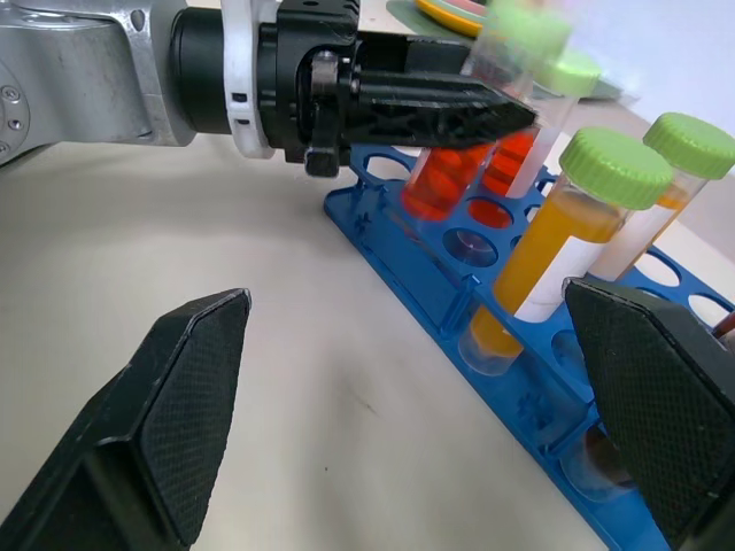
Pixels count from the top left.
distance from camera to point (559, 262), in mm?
163 millimeters.
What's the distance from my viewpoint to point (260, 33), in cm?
15.7 centimeters.
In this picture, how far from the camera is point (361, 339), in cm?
21.6 centimeters.
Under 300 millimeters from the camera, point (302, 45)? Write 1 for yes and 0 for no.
1
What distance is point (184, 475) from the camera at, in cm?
6.6 centimeters.
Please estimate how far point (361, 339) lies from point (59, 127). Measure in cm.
14.8 centimeters.
